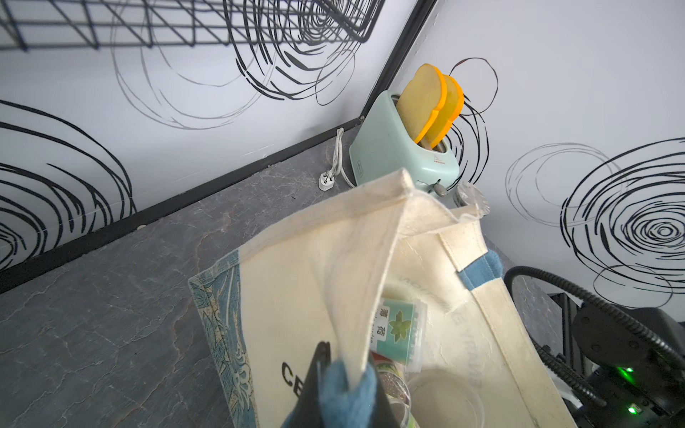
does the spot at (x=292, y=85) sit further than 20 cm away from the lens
Yes
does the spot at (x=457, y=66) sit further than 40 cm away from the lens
Yes
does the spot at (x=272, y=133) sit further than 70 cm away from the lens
No
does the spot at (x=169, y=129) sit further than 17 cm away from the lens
Yes
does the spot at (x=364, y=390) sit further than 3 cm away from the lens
Yes
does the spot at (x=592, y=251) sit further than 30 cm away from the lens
Yes
